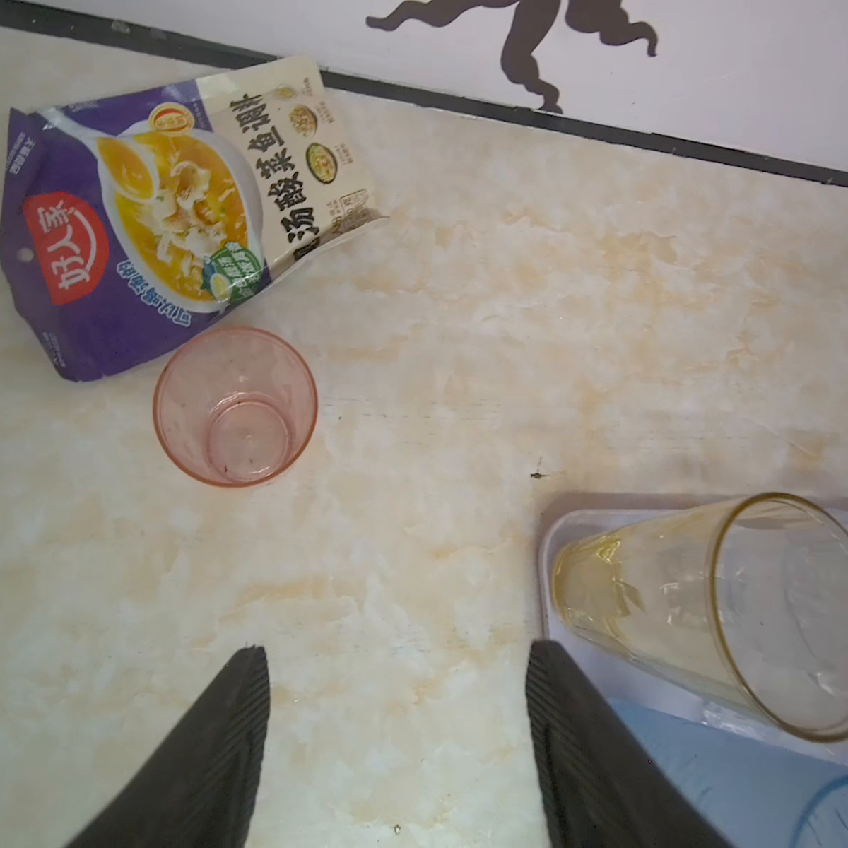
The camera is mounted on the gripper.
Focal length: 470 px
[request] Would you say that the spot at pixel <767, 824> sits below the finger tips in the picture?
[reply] yes
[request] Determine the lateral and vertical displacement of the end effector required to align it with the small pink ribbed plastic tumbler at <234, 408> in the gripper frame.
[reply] left by 9.7 centimeters / down by 4.7 centimeters
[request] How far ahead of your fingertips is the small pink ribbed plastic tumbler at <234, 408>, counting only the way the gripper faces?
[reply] around 20.2 centimeters
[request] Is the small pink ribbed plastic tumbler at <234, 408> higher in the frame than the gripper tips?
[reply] yes
